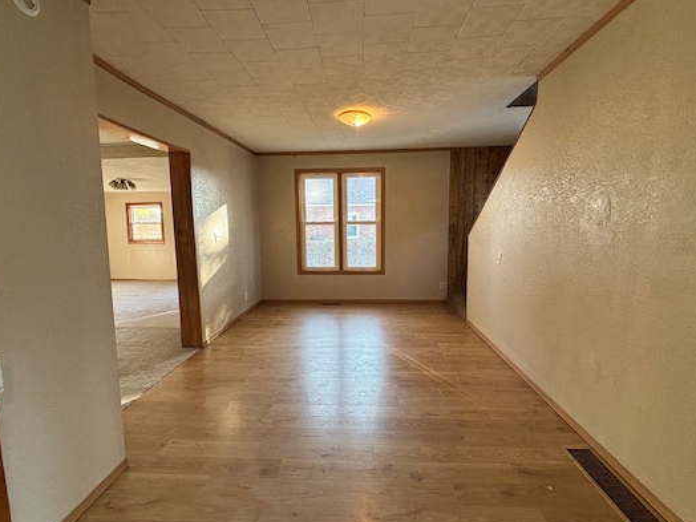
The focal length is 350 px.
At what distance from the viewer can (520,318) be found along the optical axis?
3.03 meters

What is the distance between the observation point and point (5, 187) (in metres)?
1.29

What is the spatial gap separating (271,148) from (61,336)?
171 inches

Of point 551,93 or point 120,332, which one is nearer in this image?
point 551,93

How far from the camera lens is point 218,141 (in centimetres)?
434

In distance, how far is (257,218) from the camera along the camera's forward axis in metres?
5.91

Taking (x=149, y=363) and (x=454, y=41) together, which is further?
(x=149, y=363)

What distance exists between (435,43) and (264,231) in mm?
4373

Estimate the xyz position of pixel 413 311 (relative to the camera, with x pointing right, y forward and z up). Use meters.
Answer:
(1.00, 5.38, -0.77)

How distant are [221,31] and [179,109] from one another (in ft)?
5.24

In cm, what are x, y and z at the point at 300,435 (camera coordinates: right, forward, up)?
(-30, 220, -110)

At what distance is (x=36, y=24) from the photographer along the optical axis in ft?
4.72

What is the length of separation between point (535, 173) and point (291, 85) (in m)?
2.05

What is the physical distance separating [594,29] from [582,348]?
1867 mm

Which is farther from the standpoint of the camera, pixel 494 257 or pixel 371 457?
pixel 494 257

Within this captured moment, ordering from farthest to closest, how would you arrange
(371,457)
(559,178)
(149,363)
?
(149,363) > (559,178) > (371,457)

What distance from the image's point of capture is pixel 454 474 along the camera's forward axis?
1840mm

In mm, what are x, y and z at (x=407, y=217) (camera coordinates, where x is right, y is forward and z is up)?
(972, 5856, 720)

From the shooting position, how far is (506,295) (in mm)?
3328

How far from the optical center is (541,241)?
2.66 m

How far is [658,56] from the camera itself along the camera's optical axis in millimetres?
1608

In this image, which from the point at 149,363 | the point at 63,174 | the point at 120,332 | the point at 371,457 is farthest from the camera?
the point at 120,332

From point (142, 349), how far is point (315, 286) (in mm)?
2875
